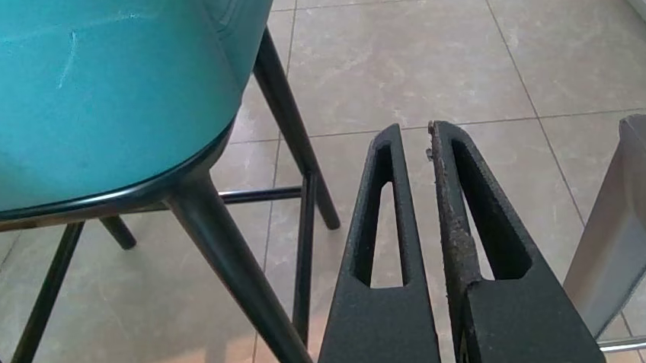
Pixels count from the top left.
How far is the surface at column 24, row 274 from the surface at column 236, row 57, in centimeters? 85 centimeters.
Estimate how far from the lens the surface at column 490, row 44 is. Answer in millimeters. 1289 millimeters.
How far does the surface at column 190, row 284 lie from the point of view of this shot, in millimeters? 926 millimeters.
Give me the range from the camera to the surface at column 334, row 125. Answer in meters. 1.16 meters.
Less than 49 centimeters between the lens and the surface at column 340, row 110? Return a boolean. False
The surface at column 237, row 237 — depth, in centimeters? 46 centimeters.
